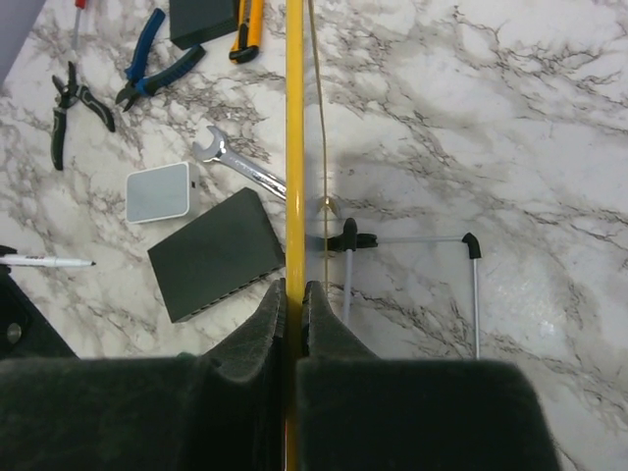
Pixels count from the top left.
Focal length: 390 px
(1) Can you tell me which is farther away, pixel 81,109 or pixel 444,215?
Solution: pixel 81,109
(2) What's the distance from my viewpoint to pixel 350,132, in centimetres? Round it.
Solution: 43 cm
(3) For this image, determine the depth of pixel 169,276. Use centimetres. Round it.
Solution: 47 cm
(4) Is the distance from the camera to pixel 601,245 greater than the distance to pixel 403,429? Yes or no?
Solution: yes
(5) From pixel 444,215, how far is pixel 350,132, in centimetres? Round it.
Solution: 14 cm
